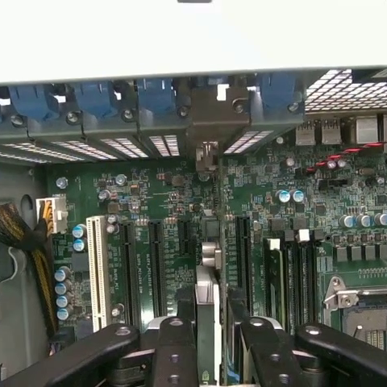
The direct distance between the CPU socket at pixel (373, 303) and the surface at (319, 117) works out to 14.0 centimeters.
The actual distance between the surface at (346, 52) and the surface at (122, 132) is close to 7.7 centimeters.
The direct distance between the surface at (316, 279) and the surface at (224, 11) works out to 20.0 centimeters.
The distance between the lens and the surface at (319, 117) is 20.0 centimeters.
